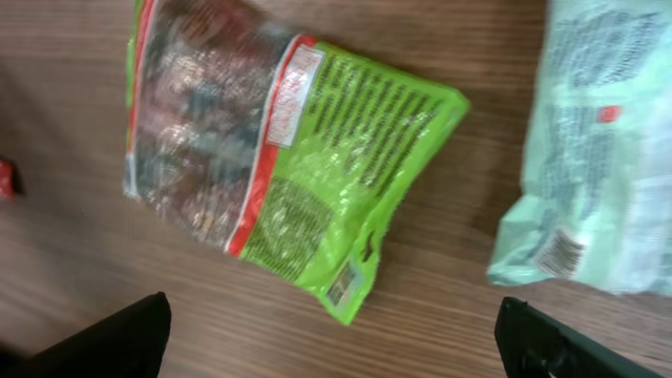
Question: which is nearer, the spot at [40, 128] or the spot at [364, 71]
Answer: The spot at [364, 71]

Question: Which lies at a shorter distance from the camera: the spot at [337, 167] or the spot at [38, 59]?
Answer: The spot at [337, 167]

Question: Estimate the camera's range to the spot at [182, 187].
Answer: 21.3 centimetres

Question: What is the distance between the camera and the spot at [532, 58]?
Answer: 13.1 centimetres

Question: depth of the spot at [437, 223]
Answer: 17.1 centimetres

